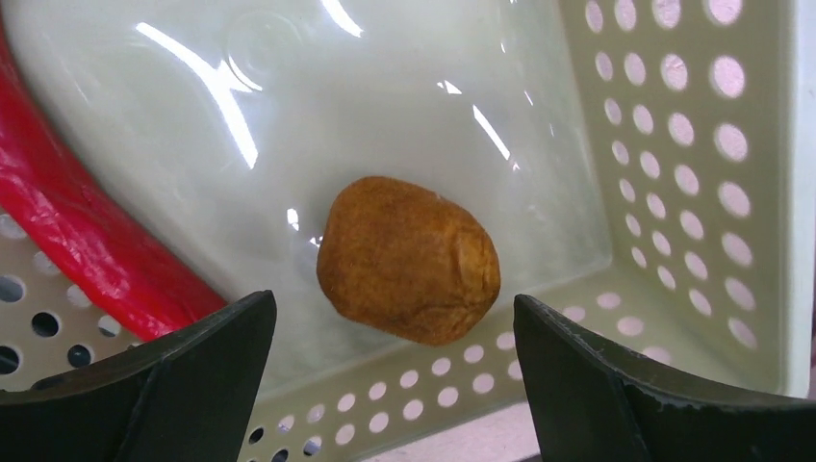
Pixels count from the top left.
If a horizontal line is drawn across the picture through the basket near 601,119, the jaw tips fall below it.
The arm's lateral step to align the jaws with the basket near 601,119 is 7.4 centimeters right.
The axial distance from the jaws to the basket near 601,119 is 4.6 centimeters.
